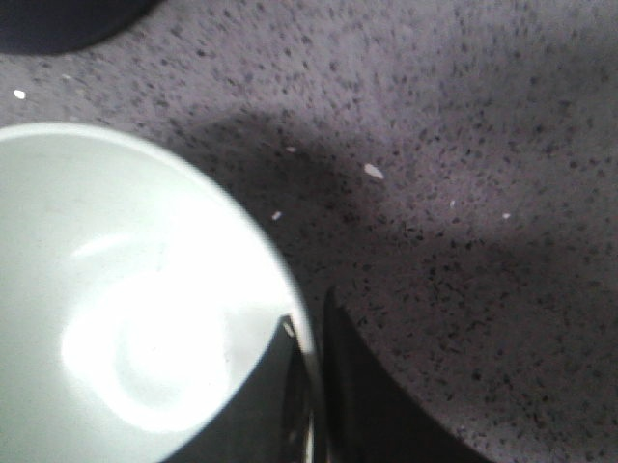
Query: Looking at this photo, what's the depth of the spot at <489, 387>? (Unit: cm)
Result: Maybe 15.2 centimeters.
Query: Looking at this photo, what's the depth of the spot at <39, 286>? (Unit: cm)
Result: Maybe 15.4 centimeters.
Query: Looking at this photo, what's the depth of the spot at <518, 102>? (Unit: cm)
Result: Maybe 15.4 centimeters.
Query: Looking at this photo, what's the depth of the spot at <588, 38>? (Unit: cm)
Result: Maybe 15.0 centimeters.
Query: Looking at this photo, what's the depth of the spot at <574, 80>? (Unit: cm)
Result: Maybe 15.1 centimeters.
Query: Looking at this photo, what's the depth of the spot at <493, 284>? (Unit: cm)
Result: Maybe 15.3 centimeters.
